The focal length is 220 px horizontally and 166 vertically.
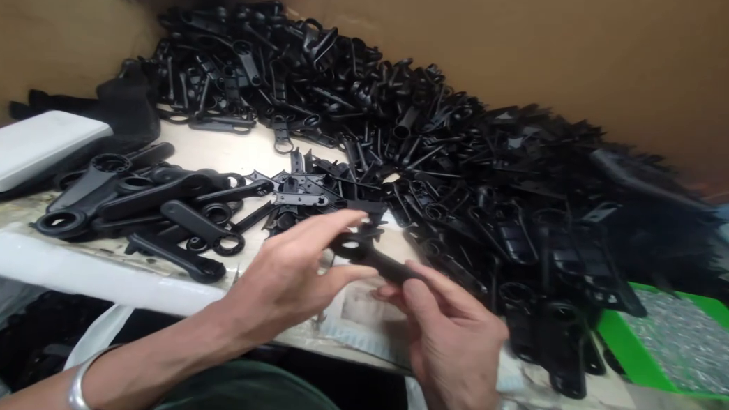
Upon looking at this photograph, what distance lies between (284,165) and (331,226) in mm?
223

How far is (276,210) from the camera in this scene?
0.251m

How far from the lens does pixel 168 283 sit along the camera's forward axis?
153 mm

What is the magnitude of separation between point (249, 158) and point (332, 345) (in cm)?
32.3

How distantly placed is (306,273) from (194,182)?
17.1cm

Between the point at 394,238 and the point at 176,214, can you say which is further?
the point at 394,238

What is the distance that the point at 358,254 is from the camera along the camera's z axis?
0.608 ft

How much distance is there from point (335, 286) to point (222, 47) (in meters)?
0.488

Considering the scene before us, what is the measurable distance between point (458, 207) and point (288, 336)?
0.289 metres

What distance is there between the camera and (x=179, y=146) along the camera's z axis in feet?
0.861

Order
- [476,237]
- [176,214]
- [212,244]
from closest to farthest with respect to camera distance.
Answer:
[176,214] < [212,244] < [476,237]

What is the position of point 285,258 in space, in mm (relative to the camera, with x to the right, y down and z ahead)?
(-49, 44, 131)

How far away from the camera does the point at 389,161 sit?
405mm

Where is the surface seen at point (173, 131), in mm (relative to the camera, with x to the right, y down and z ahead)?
(-292, -152, 272)

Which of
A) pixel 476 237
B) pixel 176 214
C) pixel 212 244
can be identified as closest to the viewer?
pixel 176 214

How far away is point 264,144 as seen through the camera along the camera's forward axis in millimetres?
335

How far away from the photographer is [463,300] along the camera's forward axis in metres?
0.203

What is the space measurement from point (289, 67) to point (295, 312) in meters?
0.447

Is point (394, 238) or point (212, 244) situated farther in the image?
point (394, 238)

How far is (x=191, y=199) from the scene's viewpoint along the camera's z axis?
193 mm

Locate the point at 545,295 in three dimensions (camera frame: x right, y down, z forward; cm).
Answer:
(18.6, 12.7, 29.1)

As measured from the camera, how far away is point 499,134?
0.503 m
